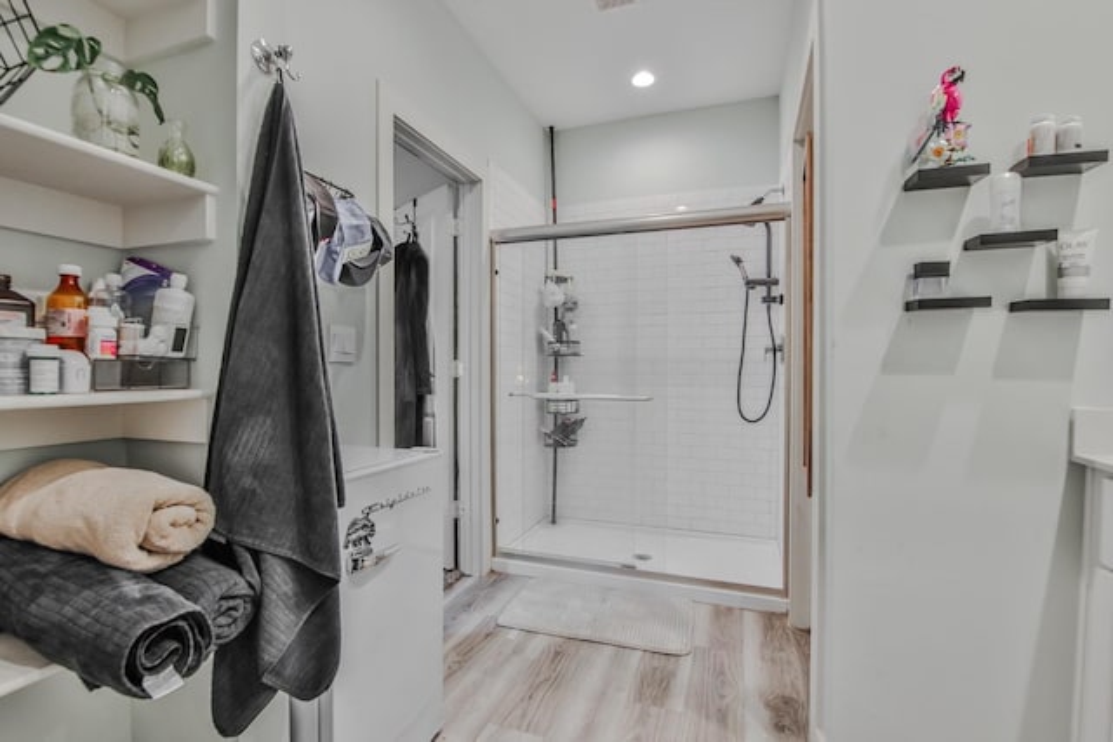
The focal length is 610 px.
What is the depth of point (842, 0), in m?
1.563
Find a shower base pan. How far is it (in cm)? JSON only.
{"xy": [654, 558], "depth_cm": 295.4}
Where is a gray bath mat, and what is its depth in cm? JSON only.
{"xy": [602, 616], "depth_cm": 253.2}
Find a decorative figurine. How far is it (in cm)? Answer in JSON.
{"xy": [943, 125], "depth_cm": 145.6}
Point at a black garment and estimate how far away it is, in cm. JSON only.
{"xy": [411, 341], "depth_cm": 233.8}
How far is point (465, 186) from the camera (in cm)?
289.7
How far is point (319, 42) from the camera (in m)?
1.874
